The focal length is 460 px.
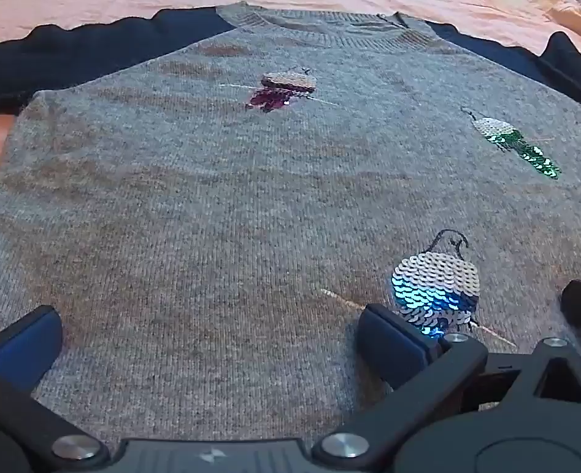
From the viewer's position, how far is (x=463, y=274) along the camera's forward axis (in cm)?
17.0

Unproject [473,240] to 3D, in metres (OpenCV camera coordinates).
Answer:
(0.079, 0.003, 0.185)

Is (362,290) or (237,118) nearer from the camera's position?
(362,290)

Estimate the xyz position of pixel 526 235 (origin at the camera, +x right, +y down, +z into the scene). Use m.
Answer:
(0.109, 0.001, 0.192)

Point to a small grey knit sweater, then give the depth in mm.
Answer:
(218, 185), 191 mm

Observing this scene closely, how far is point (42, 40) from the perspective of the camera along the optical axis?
29.1cm

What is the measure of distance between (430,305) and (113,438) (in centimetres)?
11.2

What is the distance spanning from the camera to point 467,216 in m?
0.196

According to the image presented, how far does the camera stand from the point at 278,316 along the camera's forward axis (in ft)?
0.483

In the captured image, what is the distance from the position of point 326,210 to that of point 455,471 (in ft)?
0.462

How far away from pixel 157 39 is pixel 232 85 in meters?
0.093

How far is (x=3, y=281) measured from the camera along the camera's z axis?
140 millimetres

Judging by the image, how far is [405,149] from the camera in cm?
23.2

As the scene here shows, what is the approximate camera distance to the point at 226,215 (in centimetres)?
17.8

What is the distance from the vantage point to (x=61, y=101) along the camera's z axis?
0.729 ft

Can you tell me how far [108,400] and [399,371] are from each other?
0.263 feet

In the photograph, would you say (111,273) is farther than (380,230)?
No

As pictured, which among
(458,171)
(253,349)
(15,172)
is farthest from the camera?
(458,171)
